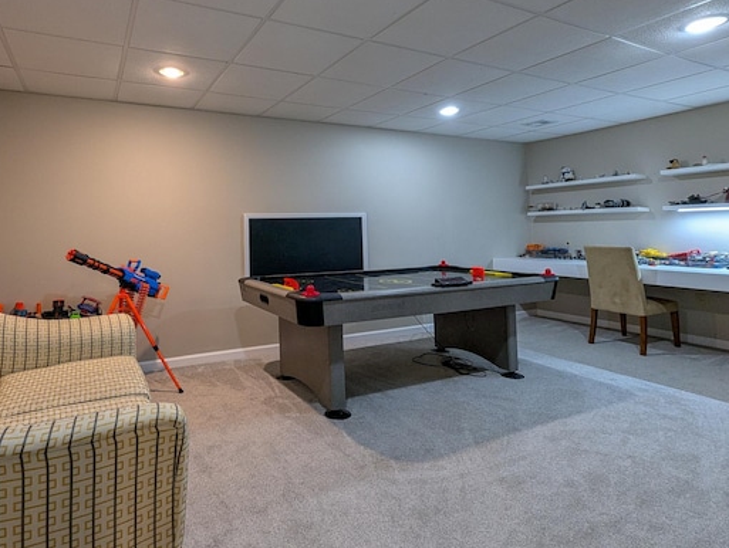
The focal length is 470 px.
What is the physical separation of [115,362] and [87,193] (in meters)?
1.97

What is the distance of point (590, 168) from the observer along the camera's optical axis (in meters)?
5.51

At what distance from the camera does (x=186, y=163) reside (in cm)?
419

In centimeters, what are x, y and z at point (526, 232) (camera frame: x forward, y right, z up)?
(631, 219, 56)

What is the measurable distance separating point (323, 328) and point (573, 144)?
14.2 feet

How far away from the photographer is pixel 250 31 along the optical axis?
264cm

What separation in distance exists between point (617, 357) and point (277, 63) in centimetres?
366

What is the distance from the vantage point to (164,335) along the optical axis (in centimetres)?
414

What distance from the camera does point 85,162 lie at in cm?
384

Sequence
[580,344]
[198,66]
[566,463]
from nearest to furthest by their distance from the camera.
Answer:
[566,463], [198,66], [580,344]

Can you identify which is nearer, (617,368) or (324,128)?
(617,368)

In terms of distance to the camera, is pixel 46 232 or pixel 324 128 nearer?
pixel 46 232

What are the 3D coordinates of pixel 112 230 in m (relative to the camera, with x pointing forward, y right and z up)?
(3.96, -2.08, 0.36)

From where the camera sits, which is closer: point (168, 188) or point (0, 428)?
point (0, 428)

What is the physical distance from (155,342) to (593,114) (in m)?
4.58

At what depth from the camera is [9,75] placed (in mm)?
3277

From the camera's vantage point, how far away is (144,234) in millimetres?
4061

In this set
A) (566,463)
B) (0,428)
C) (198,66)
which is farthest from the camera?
(198,66)

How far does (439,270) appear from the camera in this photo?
15.6ft

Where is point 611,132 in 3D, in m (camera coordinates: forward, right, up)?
(5.27, 2.80, 1.60)

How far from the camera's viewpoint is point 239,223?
4418mm

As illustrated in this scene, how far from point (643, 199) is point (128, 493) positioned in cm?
539

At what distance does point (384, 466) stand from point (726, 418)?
2.10 metres
